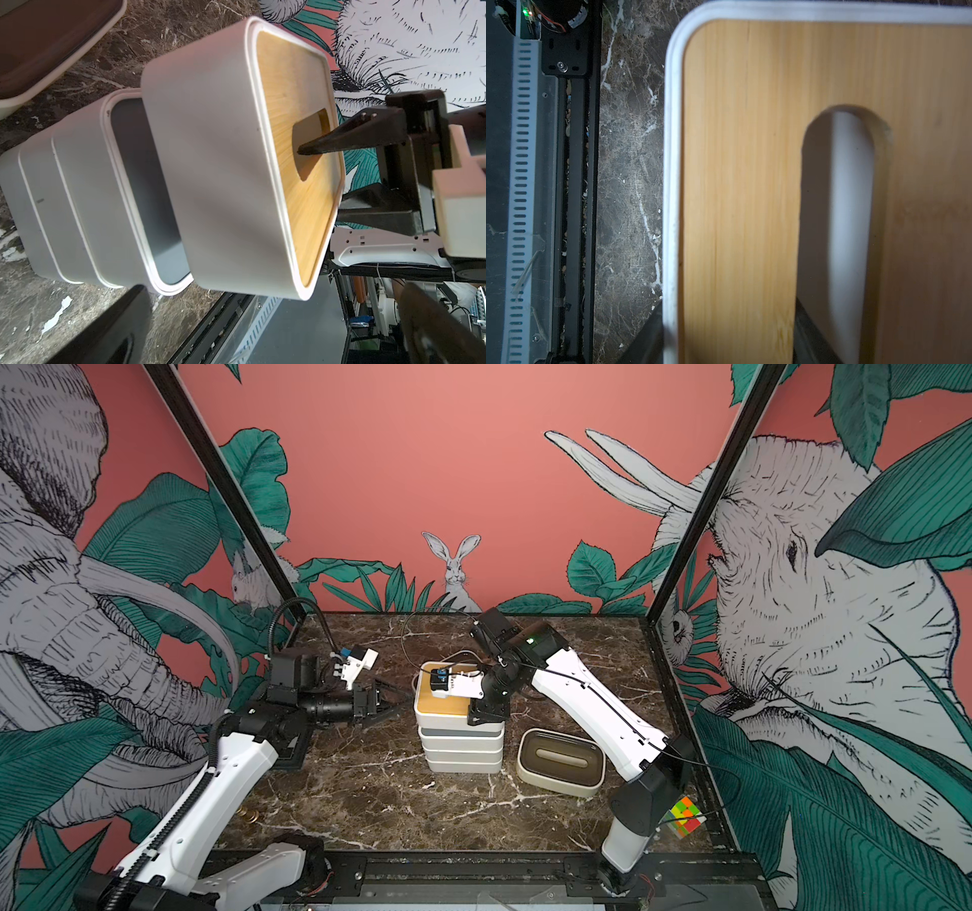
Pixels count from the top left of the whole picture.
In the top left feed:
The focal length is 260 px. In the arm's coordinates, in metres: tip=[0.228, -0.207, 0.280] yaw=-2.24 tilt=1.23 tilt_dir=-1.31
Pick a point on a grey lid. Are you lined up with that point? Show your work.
Grey lid: pixel (147, 188)
Going straight down, the gripper lands at: (11, 279)
Error right in the image: about -0.005 m, ignoring height (the point only appears right of the landing spot because of the viewpoint)
Error up in the image: about 0.050 m
Image right, in the arm's axes = (cos(yaw), sin(yaw)) = (cos(-2.24), sin(-2.24)) = (-0.620, -0.784)
Image up, in the arm's axes = (-sin(yaw), cos(yaw)) = (0.784, -0.620)
Move = error right * image right + error up * image up = -0.005 * (-0.620, -0.784) + 0.050 * (0.784, -0.620) = (0.042, -0.027) m
Goal = tip + move = (0.228, -0.207) + (0.042, -0.027) = (0.270, -0.234) m
Length of the move = sqrt(0.042^2 + (-0.027)^2) = 0.050 m
Lined up (within 0.02 m)? 0.050 >= 0.02, so no
